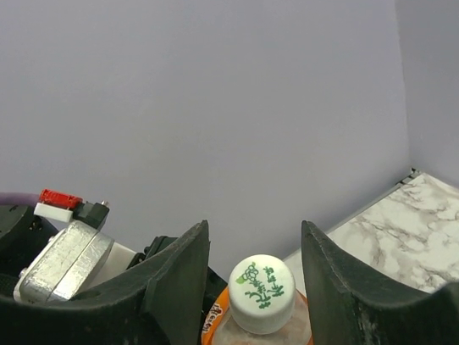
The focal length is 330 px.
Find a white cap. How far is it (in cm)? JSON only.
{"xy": [261, 281], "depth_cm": 14.0}
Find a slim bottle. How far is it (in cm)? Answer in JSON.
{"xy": [257, 342], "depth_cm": 16.0}
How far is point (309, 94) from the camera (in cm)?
66.8
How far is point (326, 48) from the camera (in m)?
0.64
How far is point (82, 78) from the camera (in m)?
0.48
